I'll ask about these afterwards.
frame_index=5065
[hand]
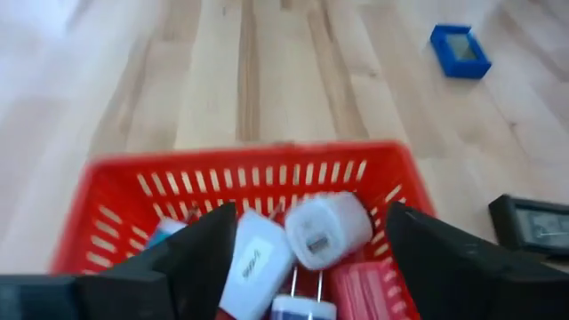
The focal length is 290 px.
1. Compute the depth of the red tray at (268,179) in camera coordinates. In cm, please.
15.3
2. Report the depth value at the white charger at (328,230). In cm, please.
12.9
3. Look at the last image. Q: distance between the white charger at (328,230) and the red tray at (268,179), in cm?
4.3
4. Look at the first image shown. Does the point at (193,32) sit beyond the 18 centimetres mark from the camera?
yes
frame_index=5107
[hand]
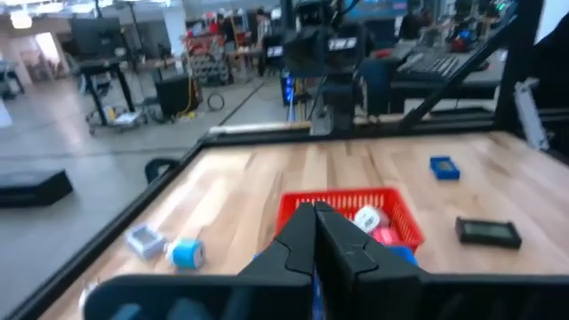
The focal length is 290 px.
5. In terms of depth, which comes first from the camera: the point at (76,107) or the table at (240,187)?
table at (240,187)
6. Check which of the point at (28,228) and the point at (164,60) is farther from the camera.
point at (164,60)
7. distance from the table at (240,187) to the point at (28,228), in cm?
231.9
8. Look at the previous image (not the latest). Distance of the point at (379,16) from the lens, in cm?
31.9
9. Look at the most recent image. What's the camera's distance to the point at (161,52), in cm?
469.4
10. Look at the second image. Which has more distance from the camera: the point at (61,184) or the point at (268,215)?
point at (61,184)
